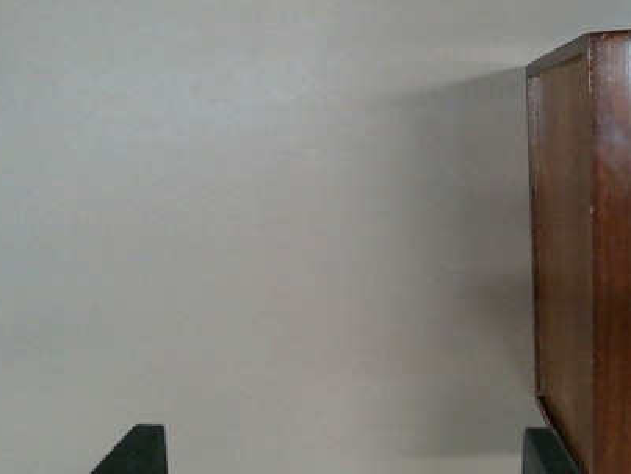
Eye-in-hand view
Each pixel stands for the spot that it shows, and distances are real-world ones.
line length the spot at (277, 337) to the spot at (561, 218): 13 inches
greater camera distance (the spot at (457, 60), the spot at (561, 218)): the spot at (457, 60)
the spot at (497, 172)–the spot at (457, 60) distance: 5 inches
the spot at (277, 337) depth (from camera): 26 inches
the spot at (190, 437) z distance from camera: 27 inches
